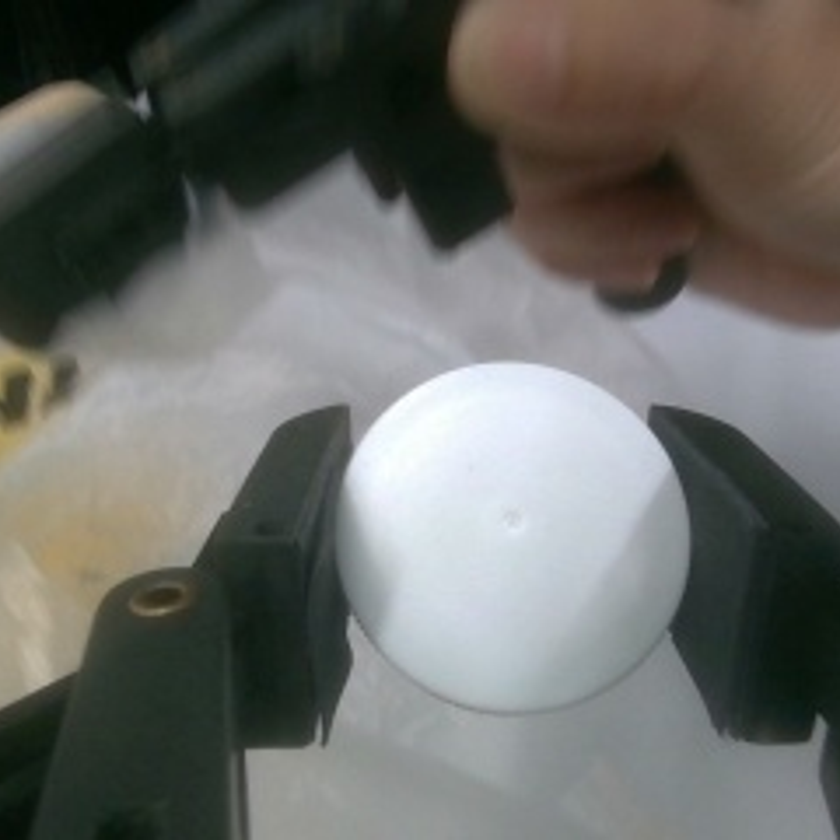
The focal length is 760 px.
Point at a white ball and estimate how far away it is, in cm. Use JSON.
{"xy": [512, 498], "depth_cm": 7.5}
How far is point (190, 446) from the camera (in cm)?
28.9
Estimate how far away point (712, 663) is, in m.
0.076
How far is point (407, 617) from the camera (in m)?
0.074
